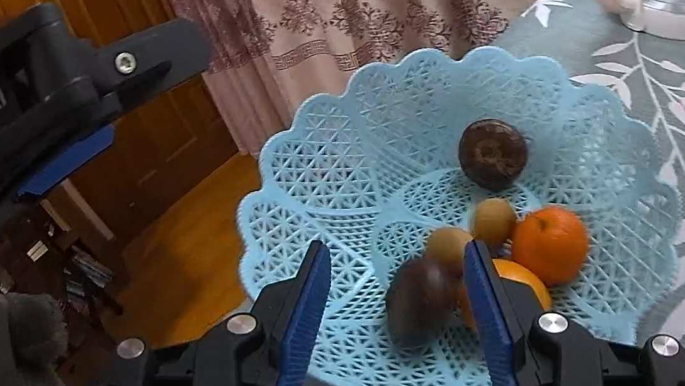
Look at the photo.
The true width of the dark purple fruit at (493,148) is 4.3 centimeters.
In this image, the depth of the dark purple fruit at (493,148) is roughly 22.7 centimeters.
The estimated depth of the light blue lattice basket at (363,174) from the camera is 25.1 centimeters.
